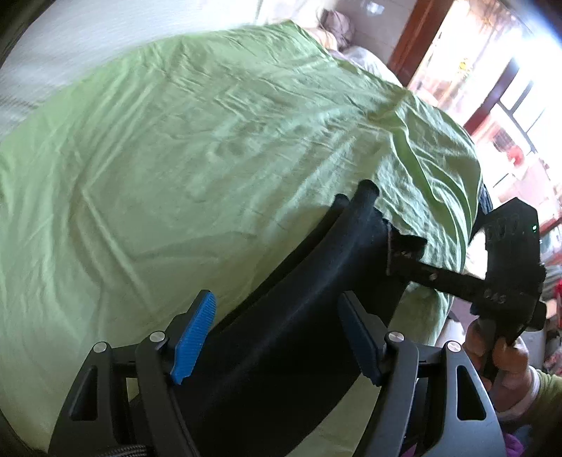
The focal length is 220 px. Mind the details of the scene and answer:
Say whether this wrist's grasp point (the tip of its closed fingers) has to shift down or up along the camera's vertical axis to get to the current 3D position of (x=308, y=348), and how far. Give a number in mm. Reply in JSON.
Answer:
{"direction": "down", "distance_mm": 48}

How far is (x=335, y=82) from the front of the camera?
1.072 feet

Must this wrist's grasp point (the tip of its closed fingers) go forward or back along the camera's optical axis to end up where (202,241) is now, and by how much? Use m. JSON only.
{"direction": "forward", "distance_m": 0.045}

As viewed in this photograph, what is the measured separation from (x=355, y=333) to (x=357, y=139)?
0.834 ft

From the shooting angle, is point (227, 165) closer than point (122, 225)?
No

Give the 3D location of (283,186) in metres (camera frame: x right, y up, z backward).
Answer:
(0.007, 0.048, -0.208)

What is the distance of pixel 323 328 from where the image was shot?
0.479 ft

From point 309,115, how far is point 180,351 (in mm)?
299

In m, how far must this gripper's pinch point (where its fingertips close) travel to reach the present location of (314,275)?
0.030

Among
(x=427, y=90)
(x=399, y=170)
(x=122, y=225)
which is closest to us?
(x=122, y=225)

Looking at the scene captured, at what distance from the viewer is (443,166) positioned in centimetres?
26.6

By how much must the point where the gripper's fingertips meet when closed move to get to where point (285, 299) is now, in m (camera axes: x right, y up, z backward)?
(0.006, -0.006, -0.004)

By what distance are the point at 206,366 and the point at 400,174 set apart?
0.288 m

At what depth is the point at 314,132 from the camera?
0.829 feet

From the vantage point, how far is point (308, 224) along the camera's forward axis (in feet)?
0.634

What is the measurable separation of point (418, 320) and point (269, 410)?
0.163 metres

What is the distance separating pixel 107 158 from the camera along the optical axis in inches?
7.65

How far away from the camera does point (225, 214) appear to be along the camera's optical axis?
18.8cm

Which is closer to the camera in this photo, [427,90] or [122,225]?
[122,225]

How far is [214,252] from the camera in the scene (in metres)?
0.173

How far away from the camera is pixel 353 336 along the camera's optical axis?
8.7cm

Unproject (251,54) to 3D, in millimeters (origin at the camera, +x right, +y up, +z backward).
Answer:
(-49, 360, -316)

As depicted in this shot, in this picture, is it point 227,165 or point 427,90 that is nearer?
point 227,165

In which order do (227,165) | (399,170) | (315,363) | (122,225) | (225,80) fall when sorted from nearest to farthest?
(315,363) < (122,225) < (227,165) < (399,170) < (225,80)

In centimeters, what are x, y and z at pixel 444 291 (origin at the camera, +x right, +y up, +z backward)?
(13.3, -4.4, -12.8)

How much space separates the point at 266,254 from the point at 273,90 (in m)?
0.254

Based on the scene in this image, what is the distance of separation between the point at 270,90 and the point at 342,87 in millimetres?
154
